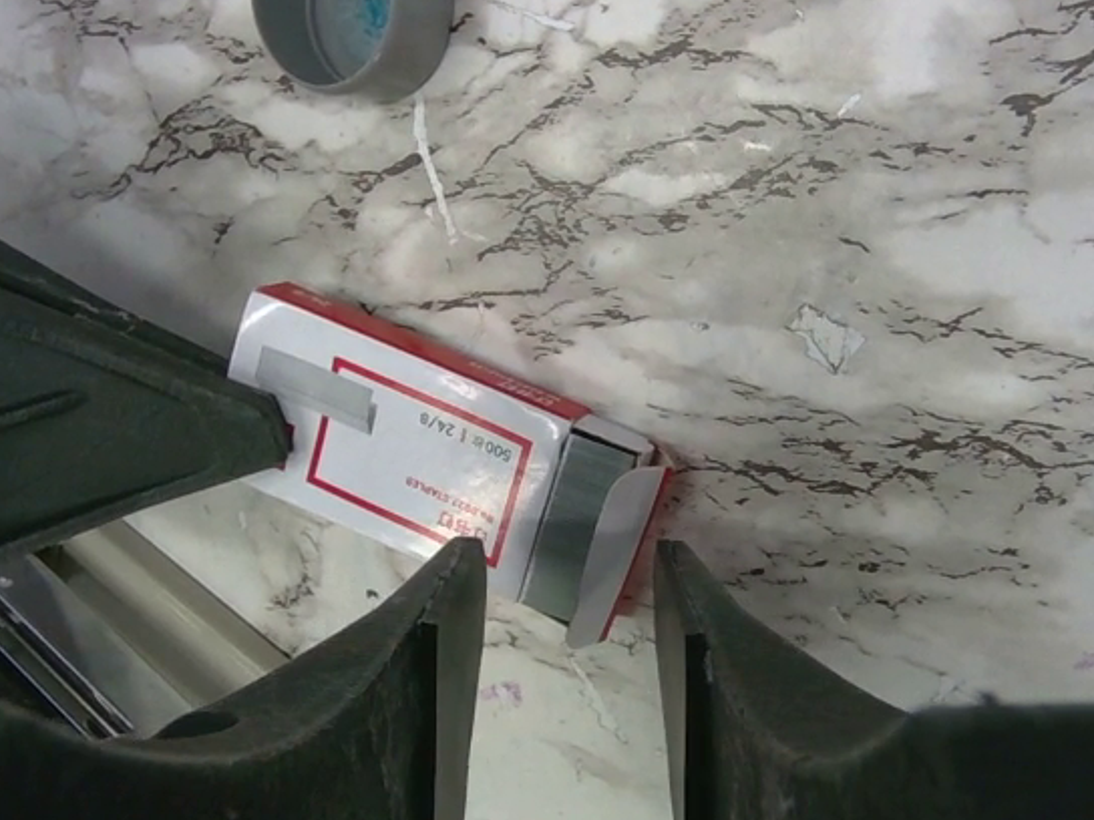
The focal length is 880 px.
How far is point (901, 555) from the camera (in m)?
0.14
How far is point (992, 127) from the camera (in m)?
0.12
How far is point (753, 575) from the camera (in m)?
0.16
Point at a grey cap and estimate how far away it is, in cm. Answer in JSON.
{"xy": [352, 17], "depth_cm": 15.9}
